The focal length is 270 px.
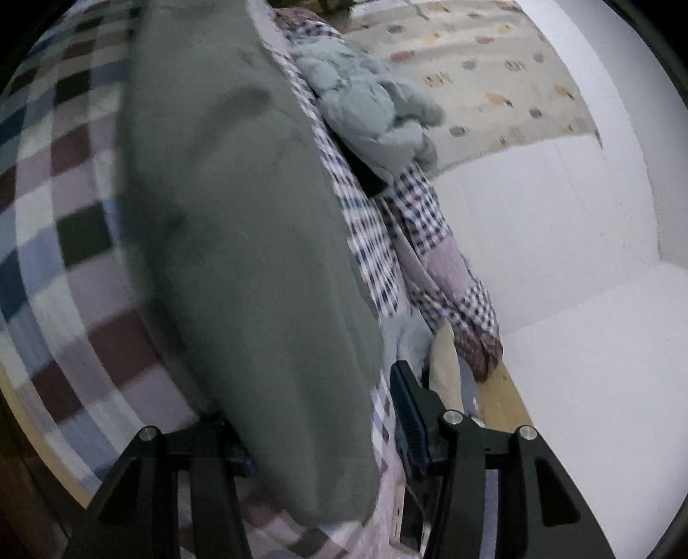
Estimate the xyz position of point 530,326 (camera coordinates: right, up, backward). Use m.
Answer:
(1.221, -0.177, -1.365)

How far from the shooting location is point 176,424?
0.078 metres

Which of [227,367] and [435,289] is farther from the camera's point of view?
[435,289]

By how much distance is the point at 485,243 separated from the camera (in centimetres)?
129.4

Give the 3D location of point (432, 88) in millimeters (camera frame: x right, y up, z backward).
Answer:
(517, 1167, -1057)

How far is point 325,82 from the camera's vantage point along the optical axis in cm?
51.1

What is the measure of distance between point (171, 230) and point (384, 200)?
2.872 ft

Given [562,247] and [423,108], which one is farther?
[562,247]

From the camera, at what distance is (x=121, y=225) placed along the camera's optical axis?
2.72 inches

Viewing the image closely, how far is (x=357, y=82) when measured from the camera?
51.3 cm

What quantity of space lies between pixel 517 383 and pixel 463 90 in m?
1.595

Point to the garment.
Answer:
(241, 241)

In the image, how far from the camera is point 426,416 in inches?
3.11

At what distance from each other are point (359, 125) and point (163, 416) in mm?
635

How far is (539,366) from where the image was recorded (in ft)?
3.412

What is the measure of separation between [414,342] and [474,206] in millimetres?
1145

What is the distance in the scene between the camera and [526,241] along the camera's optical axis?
1.230 m
